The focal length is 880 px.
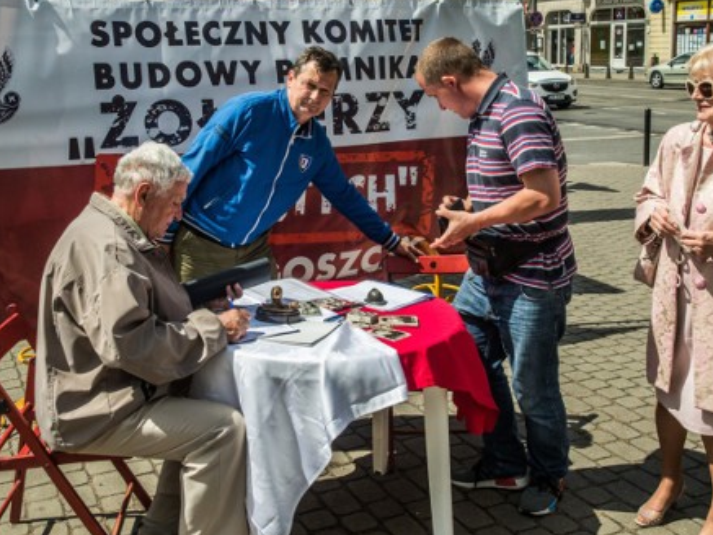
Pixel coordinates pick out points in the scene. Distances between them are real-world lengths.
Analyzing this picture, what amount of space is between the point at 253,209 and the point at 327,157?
54cm

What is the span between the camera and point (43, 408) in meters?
3.03

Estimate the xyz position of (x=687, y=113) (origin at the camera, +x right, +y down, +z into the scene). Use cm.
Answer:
(873, -407, 2355)

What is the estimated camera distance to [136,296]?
9.35 feet

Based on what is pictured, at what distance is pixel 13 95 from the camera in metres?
4.69

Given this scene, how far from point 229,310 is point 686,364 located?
1737 millimetres

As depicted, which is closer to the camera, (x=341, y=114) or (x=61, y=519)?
(x=61, y=519)

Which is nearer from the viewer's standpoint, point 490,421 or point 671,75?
point 490,421

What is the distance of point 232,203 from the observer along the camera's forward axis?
3.99 m

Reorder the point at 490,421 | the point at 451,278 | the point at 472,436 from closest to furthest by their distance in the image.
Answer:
the point at 490,421, the point at 472,436, the point at 451,278

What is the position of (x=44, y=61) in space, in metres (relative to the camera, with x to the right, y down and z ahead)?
(-1.71, -1.13, 4.76)

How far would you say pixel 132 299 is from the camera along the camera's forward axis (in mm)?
2812

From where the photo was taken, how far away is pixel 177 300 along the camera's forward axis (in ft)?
10.2

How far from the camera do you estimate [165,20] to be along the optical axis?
507cm

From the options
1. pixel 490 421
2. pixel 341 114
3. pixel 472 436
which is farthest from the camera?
pixel 341 114

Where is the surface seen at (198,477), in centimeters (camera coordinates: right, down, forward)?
(-55, 72, 303)

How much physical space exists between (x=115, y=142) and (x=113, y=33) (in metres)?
0.61

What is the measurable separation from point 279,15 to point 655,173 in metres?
2.73

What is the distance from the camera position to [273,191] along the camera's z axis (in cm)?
410

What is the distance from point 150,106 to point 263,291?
184 cm

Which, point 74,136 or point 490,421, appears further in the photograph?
point 74,136

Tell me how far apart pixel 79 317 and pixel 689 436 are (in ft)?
10.5

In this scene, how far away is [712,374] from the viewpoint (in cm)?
324
